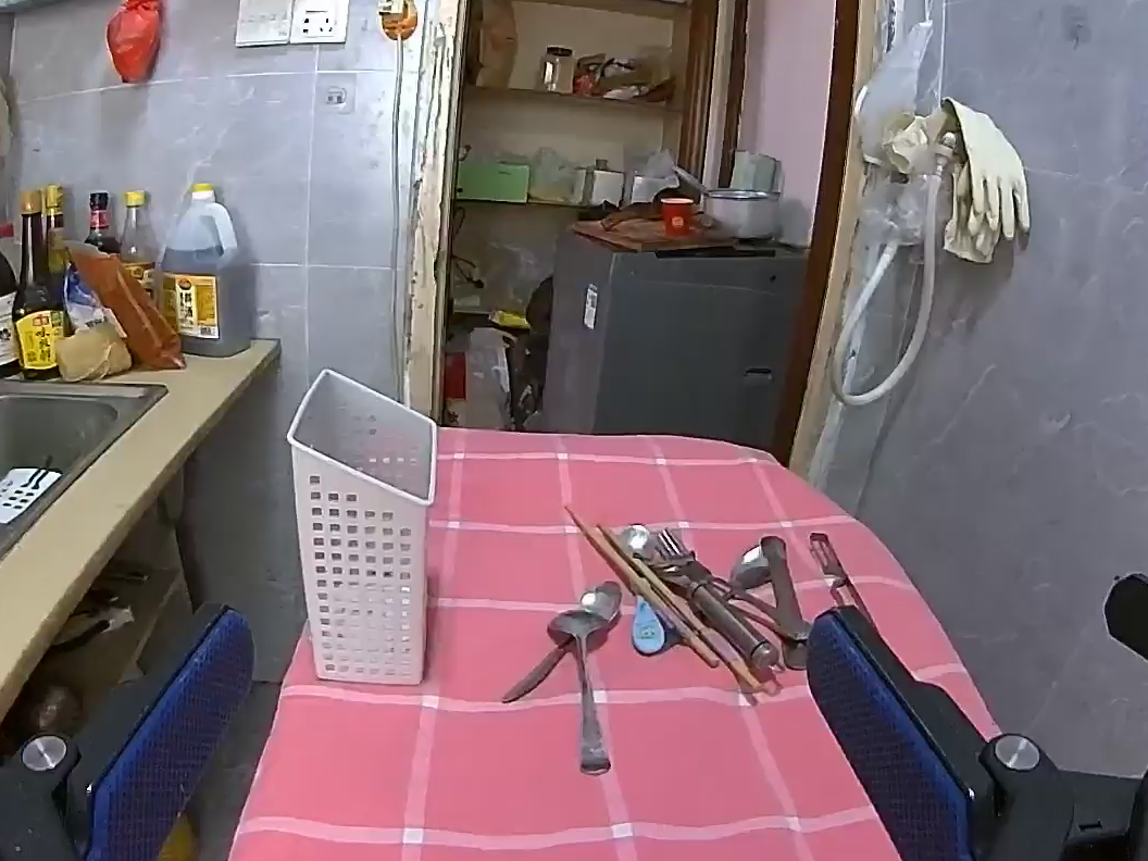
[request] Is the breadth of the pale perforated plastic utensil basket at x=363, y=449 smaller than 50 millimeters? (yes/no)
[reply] No.
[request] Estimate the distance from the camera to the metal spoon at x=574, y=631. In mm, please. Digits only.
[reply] 440
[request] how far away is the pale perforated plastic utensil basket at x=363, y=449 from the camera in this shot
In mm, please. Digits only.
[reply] 445
